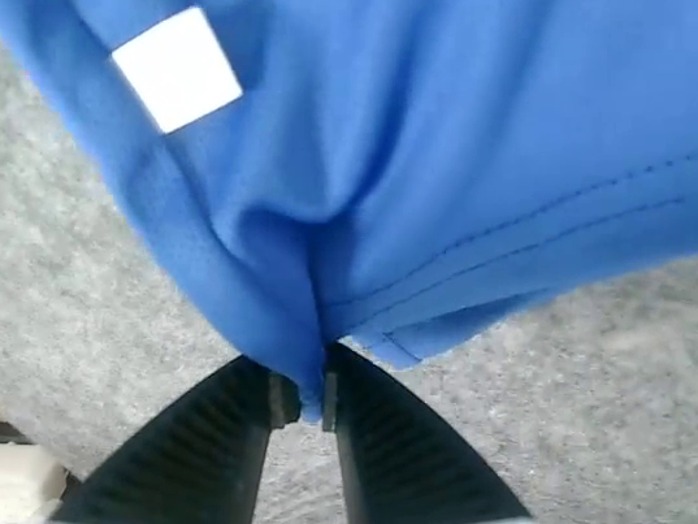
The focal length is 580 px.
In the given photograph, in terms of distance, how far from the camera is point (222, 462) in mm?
95

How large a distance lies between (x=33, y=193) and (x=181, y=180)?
0.051 meters

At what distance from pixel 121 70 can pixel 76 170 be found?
3.8 cm

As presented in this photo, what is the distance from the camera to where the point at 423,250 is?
11.4 centimetres

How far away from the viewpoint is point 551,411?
150 millimetres

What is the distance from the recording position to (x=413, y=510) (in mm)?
84

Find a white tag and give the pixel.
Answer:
[176, 68]

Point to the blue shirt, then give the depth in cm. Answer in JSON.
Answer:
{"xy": [410, 139], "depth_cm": 10.5}

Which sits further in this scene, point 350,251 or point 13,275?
point 13,275

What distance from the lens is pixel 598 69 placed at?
93 mm

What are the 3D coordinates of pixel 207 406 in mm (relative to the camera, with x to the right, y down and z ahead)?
(-26, 27, 108)

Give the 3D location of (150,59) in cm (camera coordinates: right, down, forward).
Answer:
(-3.5, -3.6, 10.4)

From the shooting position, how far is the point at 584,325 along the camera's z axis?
130 mm

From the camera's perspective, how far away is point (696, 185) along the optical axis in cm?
9.8

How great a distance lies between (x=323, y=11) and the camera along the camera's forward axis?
96mm

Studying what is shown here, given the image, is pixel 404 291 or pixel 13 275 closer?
pixel 404 291

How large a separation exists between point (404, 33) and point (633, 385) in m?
0.097

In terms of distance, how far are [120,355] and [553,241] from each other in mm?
127
